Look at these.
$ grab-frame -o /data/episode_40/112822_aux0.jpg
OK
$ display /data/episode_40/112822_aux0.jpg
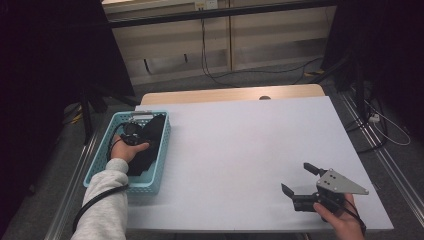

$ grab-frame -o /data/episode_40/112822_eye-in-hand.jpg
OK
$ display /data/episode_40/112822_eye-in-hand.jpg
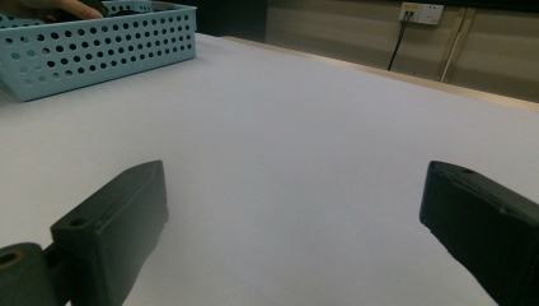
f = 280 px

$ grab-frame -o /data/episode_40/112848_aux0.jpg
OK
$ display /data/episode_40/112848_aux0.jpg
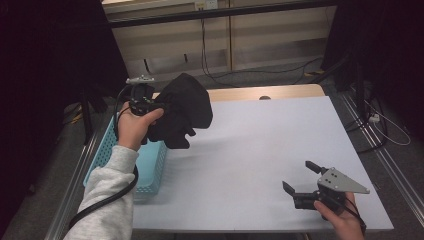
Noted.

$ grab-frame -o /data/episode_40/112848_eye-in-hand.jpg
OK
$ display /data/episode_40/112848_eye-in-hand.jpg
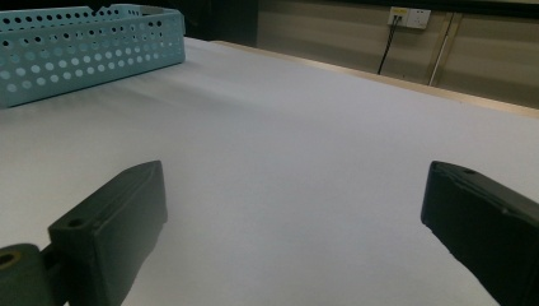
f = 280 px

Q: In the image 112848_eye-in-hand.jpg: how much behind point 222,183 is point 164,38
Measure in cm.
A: 22.2 cm
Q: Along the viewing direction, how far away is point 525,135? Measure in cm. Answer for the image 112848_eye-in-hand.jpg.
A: 30.0 cm
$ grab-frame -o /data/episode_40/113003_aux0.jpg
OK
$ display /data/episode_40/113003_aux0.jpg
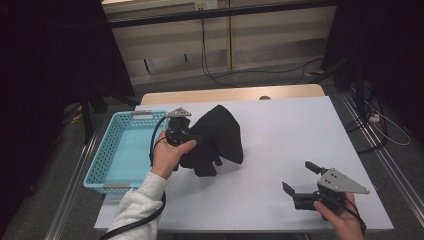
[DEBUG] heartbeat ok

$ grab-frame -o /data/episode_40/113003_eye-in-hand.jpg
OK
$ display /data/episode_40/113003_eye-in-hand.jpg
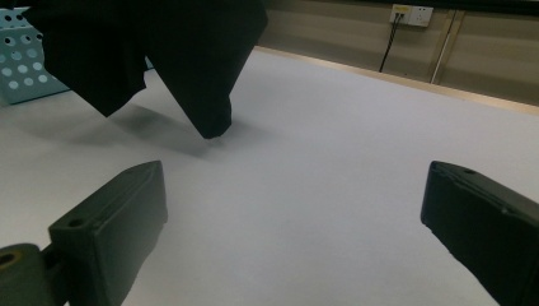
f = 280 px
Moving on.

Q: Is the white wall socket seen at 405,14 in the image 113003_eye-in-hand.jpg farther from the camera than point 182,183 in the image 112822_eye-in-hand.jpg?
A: yes
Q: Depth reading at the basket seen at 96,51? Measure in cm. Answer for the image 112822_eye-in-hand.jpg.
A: 37.3 cm
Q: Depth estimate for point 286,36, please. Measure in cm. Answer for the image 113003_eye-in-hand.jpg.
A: 164.6 cm
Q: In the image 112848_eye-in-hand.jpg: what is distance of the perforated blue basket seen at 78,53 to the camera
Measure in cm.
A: 36.4 cm
